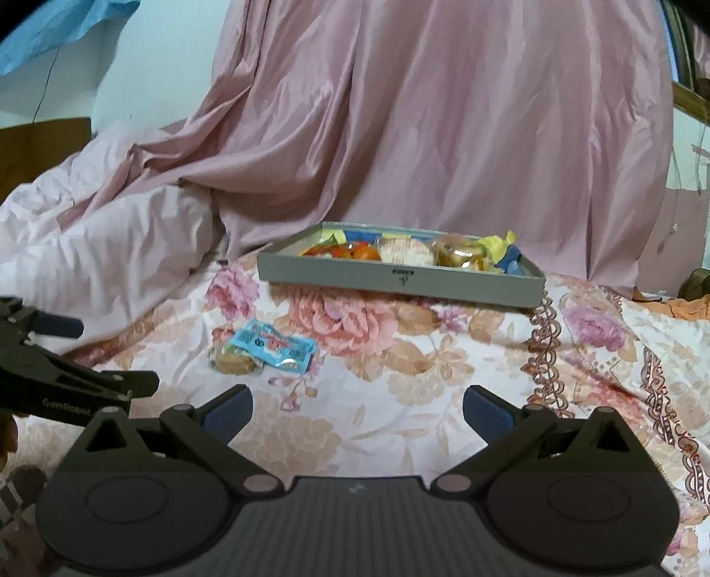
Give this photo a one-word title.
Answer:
Bedroom
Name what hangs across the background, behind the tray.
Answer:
A pink curtain
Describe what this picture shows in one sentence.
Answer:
A black robot gripper faces a bed with a floral cover, on which sit a grey tray of colourful items and a couple of small packets, with pink fabric hanging behind.
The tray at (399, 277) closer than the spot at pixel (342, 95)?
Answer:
Yep
